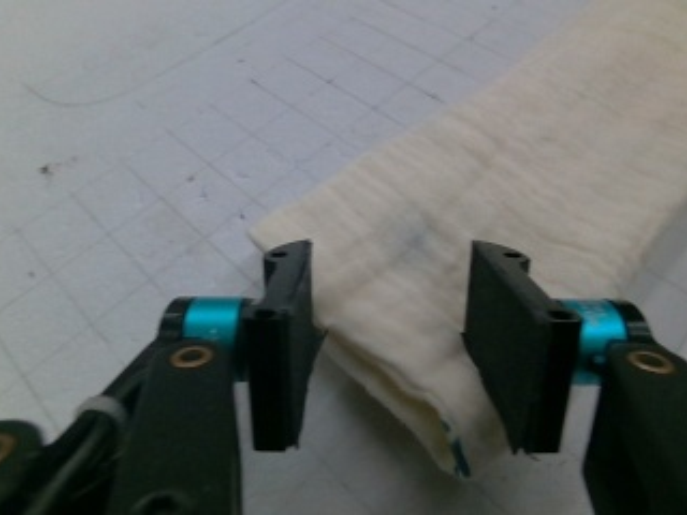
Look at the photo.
Question: Estimate the camera's range to the surface at column 316, row 54. I need it in cm.
Answer: about 19.2 cm

Question: Compare the surface at column 385, row 65 with the surface at column 600, row 247: which one is closer to the camera?
Answer: the surface at column 600, row 247

Question: the depth at the surface at column 432, row 125? I need it in cm.
Answer: about 15.1 cm

Question: please estimate depth for the surface at column 325, row 196
I need it in cm.
Answer: about 12.6 cm

Question: how far apart the surface at column 325, row 196 and the surface at column 318, row 404
I need it in cm.
Answer: about 5.4 cm

Question: Which of the surface at column 539, row 393 and the surface at column 318, row 404 is at the greater distance from the camera?
Answer: the surface at column 318, row 404

